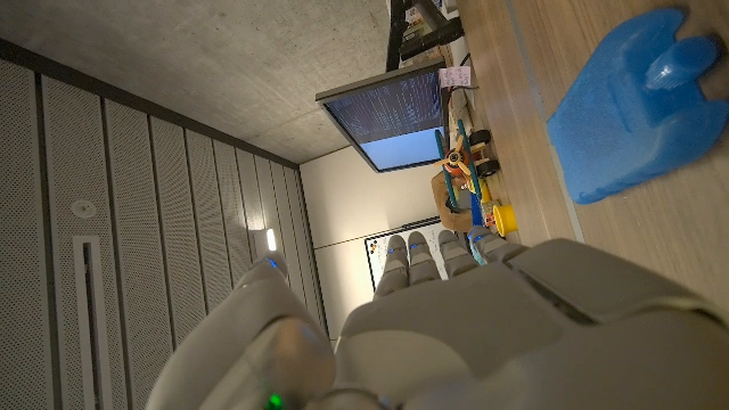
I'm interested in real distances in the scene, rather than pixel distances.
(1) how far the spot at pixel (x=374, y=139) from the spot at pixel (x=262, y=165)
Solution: Around 1.57 m.
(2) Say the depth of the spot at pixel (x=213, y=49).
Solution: Around 1.21 m.
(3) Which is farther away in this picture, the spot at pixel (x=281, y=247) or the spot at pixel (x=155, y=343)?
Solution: The spot at pixel (x=281, y=247).
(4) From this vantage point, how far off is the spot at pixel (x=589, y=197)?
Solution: Around 0.22 m.
